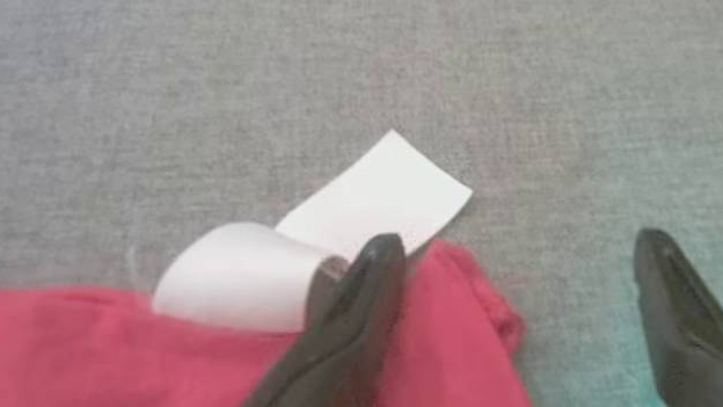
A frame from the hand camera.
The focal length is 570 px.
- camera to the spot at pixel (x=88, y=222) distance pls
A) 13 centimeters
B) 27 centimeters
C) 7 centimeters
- A) 13 centimeters
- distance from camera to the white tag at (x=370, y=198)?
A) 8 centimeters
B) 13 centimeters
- B) 13 centimeters
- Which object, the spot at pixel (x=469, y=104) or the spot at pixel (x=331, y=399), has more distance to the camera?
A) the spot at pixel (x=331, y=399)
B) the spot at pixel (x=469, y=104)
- B) the spot at pixel (x=469, y=104)
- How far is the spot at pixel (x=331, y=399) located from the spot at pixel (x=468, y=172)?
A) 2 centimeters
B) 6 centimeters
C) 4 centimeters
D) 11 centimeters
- B) 6 centimeters
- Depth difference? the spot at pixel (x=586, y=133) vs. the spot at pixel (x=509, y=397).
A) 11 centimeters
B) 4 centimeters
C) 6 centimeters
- B) 4 centimeters
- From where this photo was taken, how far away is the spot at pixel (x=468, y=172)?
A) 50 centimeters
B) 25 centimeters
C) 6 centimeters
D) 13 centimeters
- D) 13 centimeters
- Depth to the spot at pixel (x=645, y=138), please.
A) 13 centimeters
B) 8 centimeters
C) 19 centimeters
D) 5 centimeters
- A) 13 centimeters
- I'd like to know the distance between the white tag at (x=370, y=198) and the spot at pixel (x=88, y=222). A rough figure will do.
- 6 centimeters.
